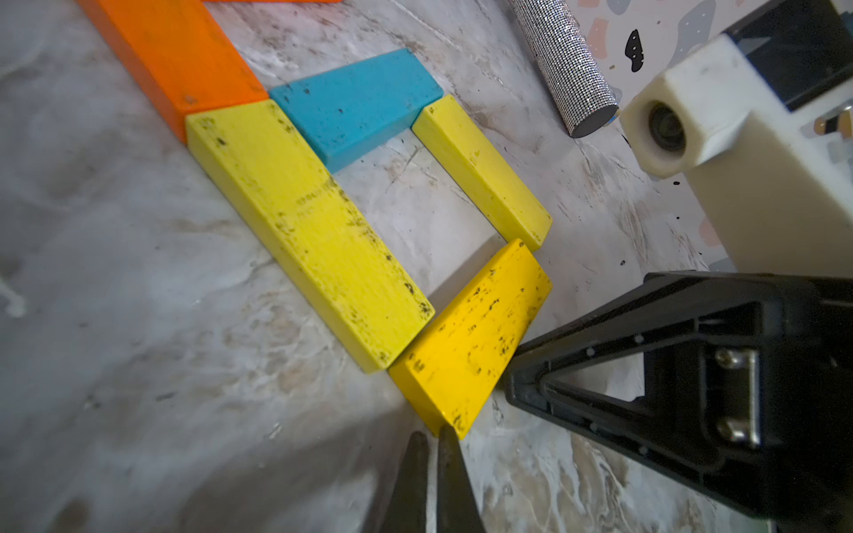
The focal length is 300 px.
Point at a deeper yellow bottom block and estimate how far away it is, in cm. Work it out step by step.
Position in the image: (471, 351)
Edge pixels: (444, 309), (507, 363)
Size in the image = sqrt((507 - 444)**2 + (363 - 309)**2) = 83 px
True size ~ 3.2 cm
Distance from the camera = focal length * true size / size in the image = 300 * 3.2 / 83 = 11.6 cm
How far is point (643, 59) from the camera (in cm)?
38.8
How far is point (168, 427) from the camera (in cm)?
7.1
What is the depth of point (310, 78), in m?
0.113
